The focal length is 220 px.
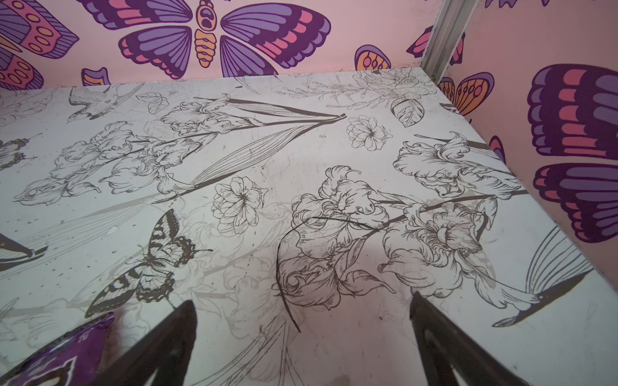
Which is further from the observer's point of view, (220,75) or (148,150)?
(220,75)

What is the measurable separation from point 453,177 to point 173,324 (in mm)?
266

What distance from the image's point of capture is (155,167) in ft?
0.808

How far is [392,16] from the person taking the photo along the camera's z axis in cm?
36.1

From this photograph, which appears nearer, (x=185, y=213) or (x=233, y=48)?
(x=185, y=213)

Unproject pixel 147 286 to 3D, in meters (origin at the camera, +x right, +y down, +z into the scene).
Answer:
(-0.122, 0.072, 0.171)

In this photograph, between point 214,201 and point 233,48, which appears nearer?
point 214,201

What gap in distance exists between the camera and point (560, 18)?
0.234 metres

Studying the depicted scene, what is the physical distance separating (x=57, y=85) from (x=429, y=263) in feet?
2.028

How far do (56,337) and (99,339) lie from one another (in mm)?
44

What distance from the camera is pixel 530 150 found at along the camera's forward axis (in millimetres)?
271

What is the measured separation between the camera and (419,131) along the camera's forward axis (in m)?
0.281

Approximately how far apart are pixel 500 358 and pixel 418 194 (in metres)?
0.127

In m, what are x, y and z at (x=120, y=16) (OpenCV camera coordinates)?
(-0.273, -0.242, 0.327)

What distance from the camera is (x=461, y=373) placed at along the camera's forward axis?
6.6cm

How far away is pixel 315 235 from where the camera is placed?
195 millimetres

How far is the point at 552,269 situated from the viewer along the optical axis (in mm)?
176
